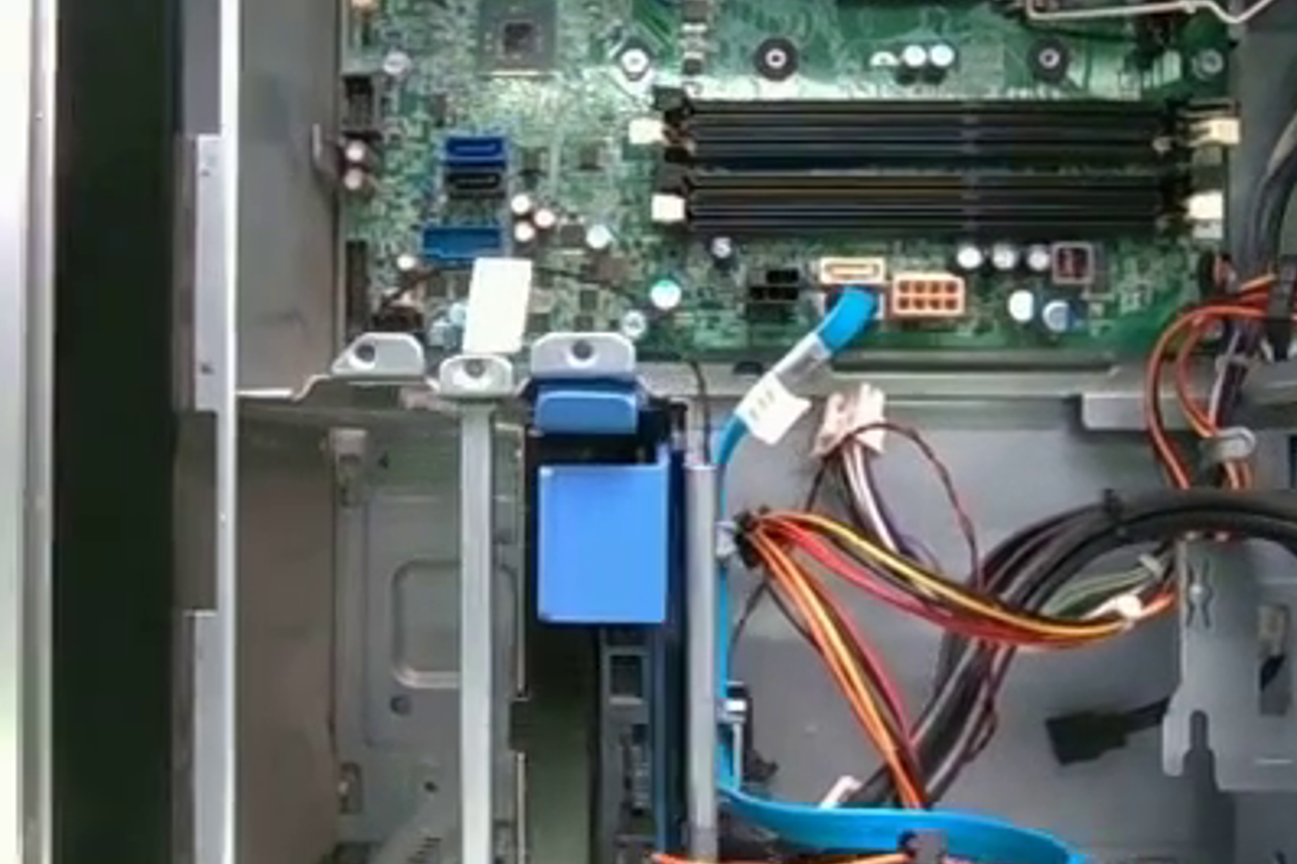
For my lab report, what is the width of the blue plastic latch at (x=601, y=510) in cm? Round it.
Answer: 2 cm
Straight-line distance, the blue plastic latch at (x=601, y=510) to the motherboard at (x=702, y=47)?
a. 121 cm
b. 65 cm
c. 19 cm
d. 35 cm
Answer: c. 19 cm
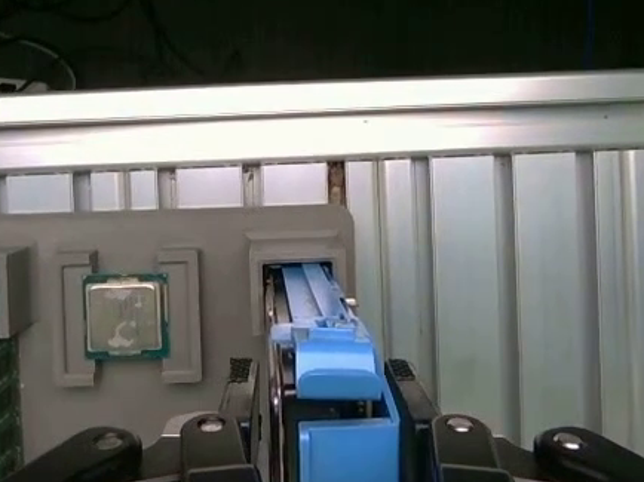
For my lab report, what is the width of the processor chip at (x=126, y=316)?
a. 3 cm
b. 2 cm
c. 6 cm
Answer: a. 3 cm
